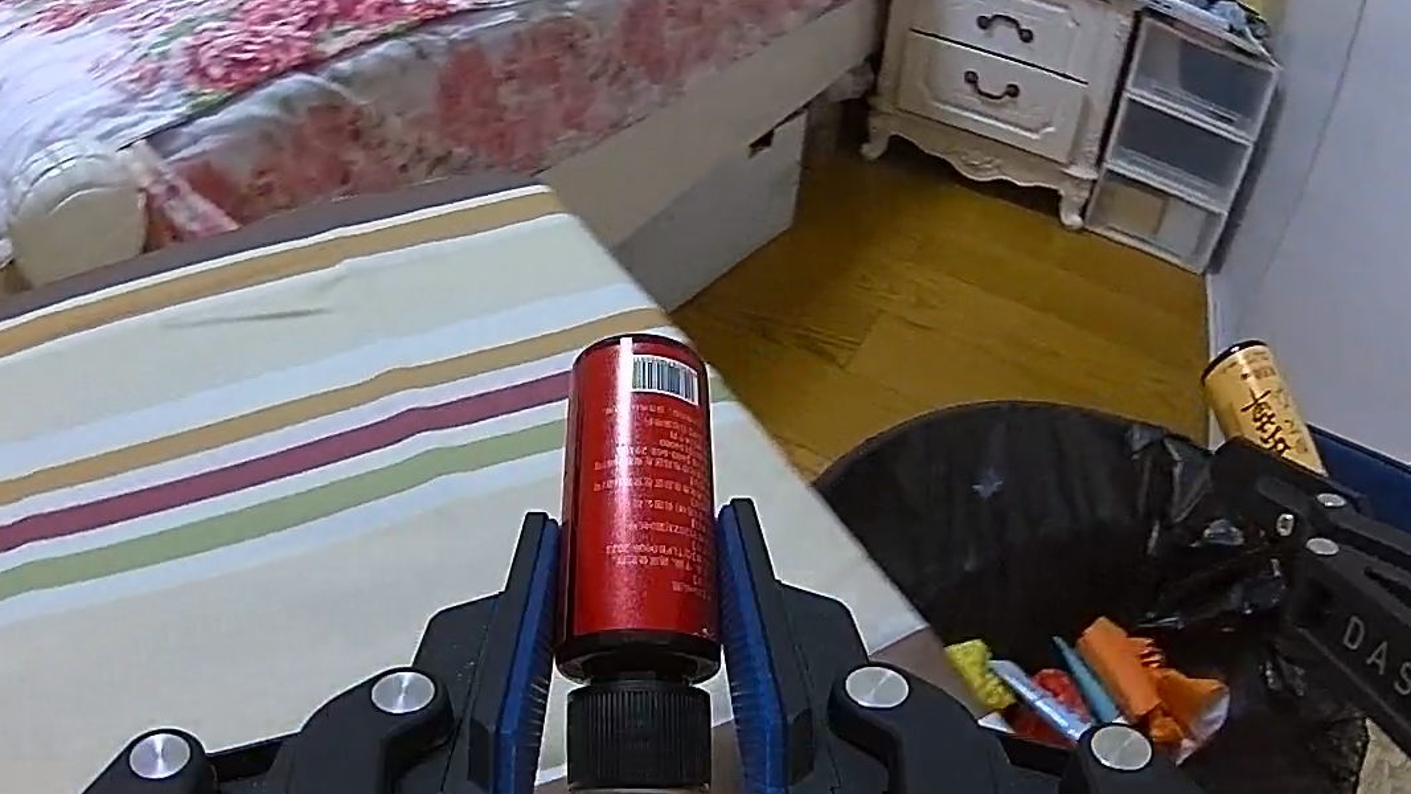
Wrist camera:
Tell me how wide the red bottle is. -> 21 millimeters.
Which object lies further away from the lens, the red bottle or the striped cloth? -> The striped cloth.
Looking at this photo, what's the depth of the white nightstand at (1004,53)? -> 1505 millimeters.
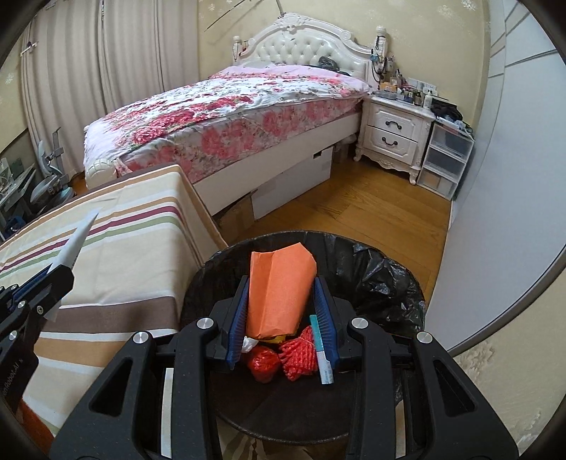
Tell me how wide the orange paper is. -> 31 millimeters.
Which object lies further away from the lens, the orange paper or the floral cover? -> The floral cover.
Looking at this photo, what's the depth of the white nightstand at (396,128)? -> 1284 millimeters.
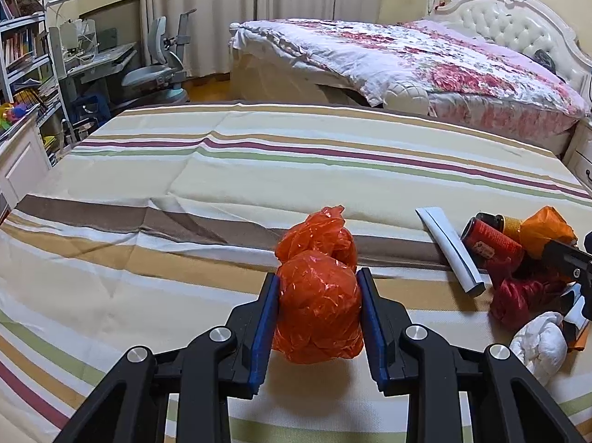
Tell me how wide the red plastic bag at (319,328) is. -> 29 millimeters.
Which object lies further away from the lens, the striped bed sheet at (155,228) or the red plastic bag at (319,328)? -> The striped bed sheet.
